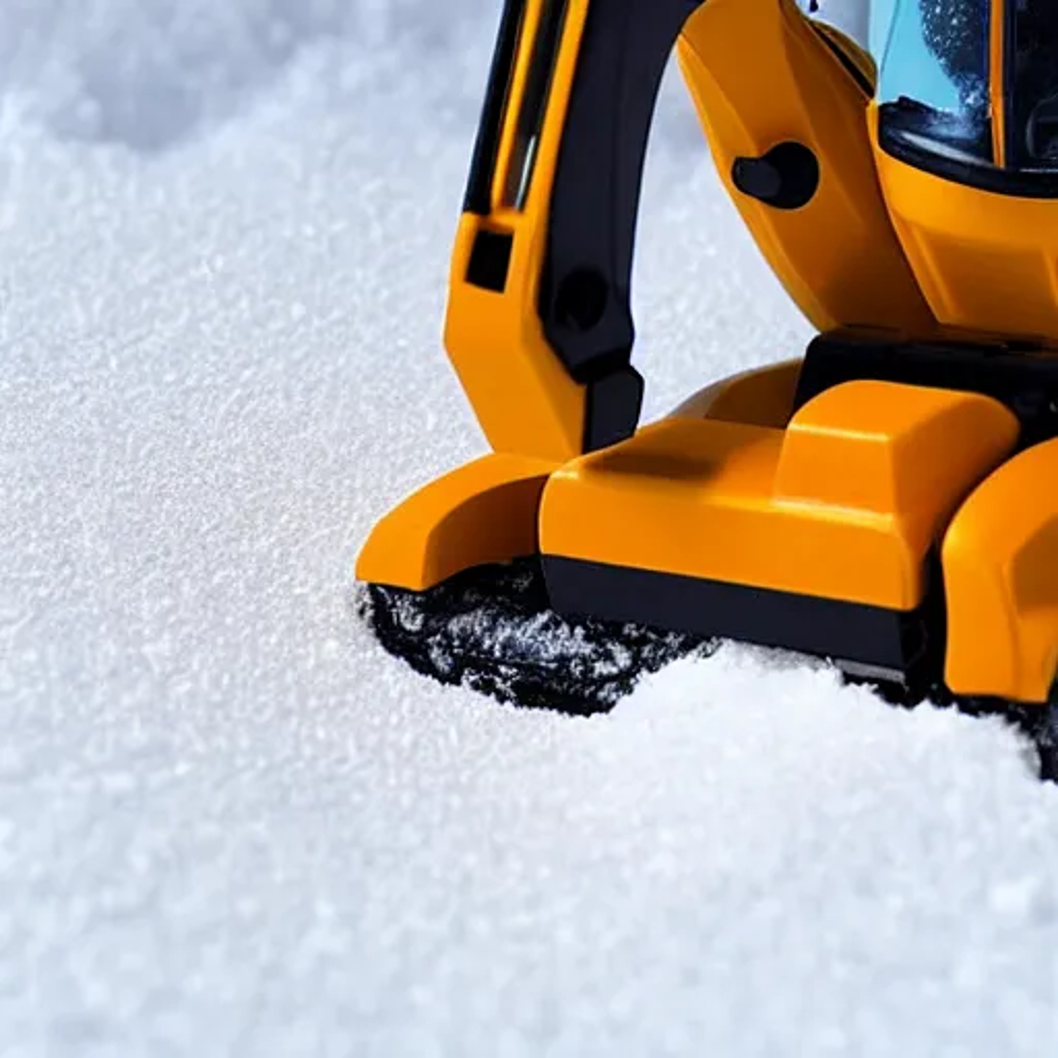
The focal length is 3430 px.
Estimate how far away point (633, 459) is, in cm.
44.8
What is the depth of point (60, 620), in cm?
47.1
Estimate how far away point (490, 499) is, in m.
0.470
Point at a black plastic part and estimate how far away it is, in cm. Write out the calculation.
Position in the image: (747, 614)
Edges: (544, 573), (937, 651)
Apparent size = √((937 − 544)² + (651 − 573)²) = 401 px
Actual size ≈ 5.1 cm
Depth = focal length × actual size / apparent size = 3430 × 5.1 / 401 = 43.6 cm
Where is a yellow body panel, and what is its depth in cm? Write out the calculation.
Position in the image: (788, 494)
Edges: (544, 523), (1007, 453)
Apparent size = √((1007 − 544)² + (523 − 453)²) = 468 px
Actual size ≈ 5.9 cm
Depth = focal length × actual size / apparent size = 3430 × 5.9 / 468 = 43.2 cm
